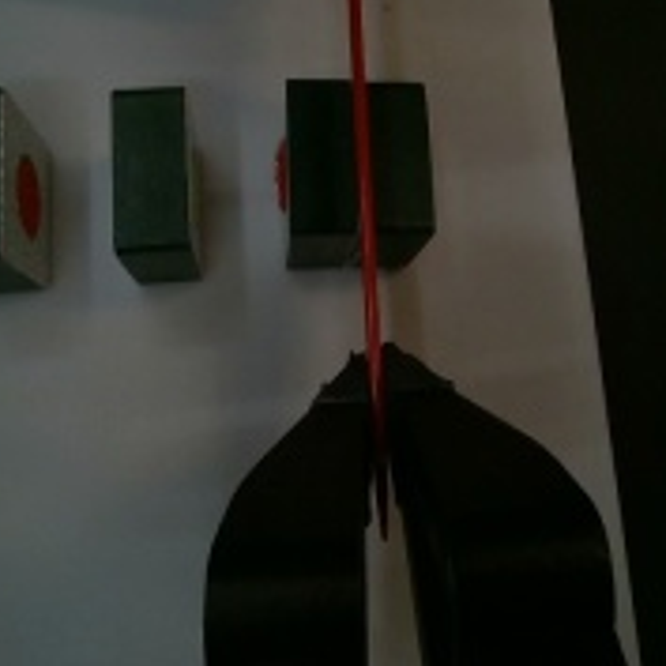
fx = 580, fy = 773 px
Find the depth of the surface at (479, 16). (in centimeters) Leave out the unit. 18.7
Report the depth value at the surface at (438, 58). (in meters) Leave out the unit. 0.184
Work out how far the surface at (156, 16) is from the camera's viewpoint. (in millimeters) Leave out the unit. 178
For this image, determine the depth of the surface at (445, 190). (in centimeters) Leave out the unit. 17.8
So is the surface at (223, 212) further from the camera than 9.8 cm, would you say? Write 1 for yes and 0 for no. 1
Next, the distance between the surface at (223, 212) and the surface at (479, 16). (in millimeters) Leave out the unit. 98
